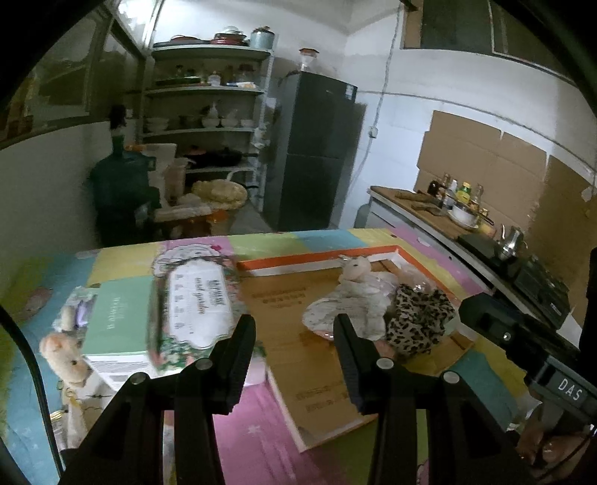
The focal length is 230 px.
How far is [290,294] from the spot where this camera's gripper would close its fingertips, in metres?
0.168

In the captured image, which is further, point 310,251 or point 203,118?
point 203,118

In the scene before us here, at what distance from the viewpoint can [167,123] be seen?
4.392 ft

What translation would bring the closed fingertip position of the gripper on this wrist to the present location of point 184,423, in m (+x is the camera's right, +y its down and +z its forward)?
(-0.032, 0.012, -0.082)

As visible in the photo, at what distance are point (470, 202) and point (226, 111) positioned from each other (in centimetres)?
200.4

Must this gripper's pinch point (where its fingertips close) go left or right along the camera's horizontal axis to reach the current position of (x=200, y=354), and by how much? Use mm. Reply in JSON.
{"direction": "left", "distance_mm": 69}

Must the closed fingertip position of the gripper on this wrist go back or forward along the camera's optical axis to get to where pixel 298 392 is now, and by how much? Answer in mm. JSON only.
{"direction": "forward", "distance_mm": 56}

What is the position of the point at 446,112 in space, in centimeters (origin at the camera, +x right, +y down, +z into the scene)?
(102.5, -101.1, 106.8)

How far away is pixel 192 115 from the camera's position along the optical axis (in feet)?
4.757

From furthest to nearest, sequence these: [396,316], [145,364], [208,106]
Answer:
[208,106] → [396,316] → [145,364]

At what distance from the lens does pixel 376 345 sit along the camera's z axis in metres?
0.216

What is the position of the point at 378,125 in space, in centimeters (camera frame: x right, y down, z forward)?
(71.6, -119.0, 167.4)

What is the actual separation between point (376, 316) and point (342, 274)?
0.372 ft

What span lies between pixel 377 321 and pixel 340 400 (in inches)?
3.41

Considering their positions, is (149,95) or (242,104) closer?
(149,95)

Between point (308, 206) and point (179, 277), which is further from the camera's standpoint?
point (308, 206)

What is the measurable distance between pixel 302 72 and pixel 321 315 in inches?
72.06

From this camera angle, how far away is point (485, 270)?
66.3cm

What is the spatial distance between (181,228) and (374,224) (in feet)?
3.324

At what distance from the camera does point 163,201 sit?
1078mm

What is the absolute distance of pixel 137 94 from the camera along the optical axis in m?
1.058

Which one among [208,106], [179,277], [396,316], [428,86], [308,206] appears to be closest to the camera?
[179,277]

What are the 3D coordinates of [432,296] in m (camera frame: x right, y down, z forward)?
(0.171, 0.046, 0.250)

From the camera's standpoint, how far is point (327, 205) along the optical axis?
2238 mm

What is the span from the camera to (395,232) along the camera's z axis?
55.0 centimetres

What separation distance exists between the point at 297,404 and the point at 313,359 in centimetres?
5.4

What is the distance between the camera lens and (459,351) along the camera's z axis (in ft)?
0.788
